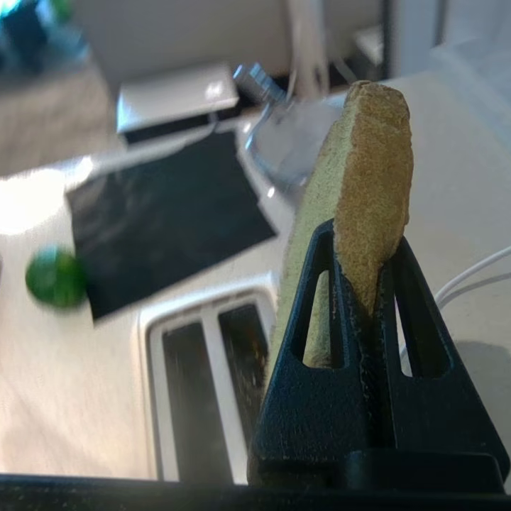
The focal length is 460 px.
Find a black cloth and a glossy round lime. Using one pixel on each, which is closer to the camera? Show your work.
Black cloth: pixel (166, 215), depth ≈ 66.3 cm
Glossy round lime: pixel (56, 277), depth ≈ 54.2 cm
Depths: 54.2 < 66.3
Closer to the camera: glossy round lime
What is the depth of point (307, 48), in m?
1.911
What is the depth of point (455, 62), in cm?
75.6
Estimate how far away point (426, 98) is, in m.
0.782
